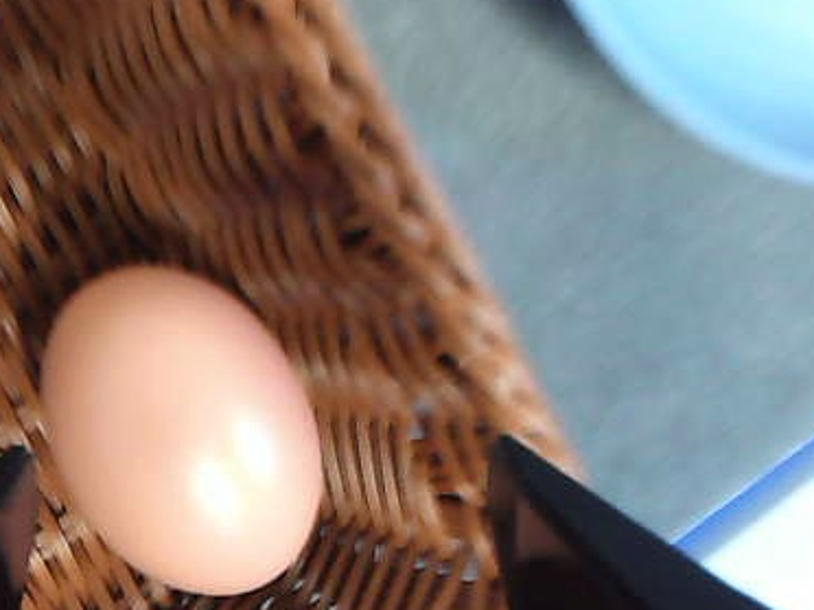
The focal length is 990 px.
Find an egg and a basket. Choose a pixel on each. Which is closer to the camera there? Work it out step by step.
Egg: at (178, 416), depth ≈ 16.2 cm
Basket: at (53, 53), depth ≈ 19.2 cm
Comparison: 16.2 < 19.2
Answer: egg
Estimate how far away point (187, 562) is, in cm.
16.4
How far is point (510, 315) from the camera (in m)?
0.24
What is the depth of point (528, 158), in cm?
23.8
